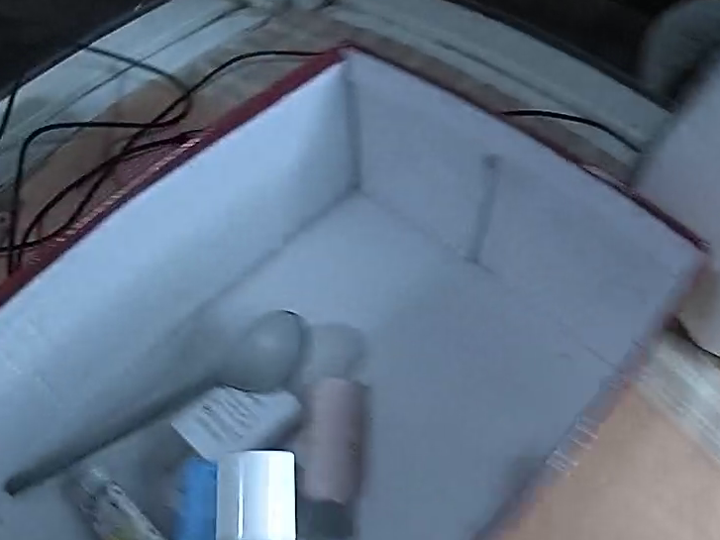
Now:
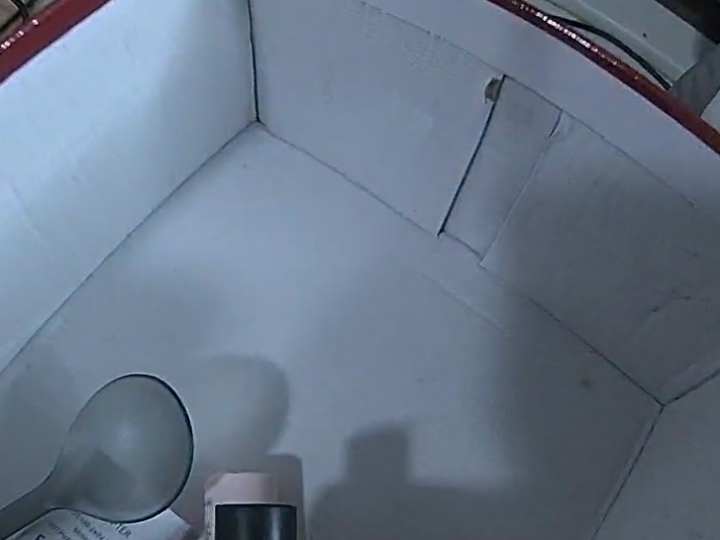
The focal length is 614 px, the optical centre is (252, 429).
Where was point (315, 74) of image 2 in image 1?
[389, 156]
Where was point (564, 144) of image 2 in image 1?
[526, 192]
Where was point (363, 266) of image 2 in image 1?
[416, 278]
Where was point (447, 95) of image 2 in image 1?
[463, 168]
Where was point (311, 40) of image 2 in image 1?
[387, 134]
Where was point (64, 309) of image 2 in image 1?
[224, 291]
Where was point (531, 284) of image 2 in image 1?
[524, 291]
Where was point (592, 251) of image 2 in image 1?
[554, 260]
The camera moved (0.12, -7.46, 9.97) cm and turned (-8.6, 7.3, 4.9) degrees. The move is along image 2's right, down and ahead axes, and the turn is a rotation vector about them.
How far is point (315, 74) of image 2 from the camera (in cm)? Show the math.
Match in image 1: (389, 156)
Lens distortion: too large to triangulate
Estimated depth ≈ 16.8 cm
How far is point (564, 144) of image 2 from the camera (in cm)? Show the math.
Match in image 1: (526, 192)
Lens distortion: too large to triangulate
Estimated depth ≈ 12.6 cm
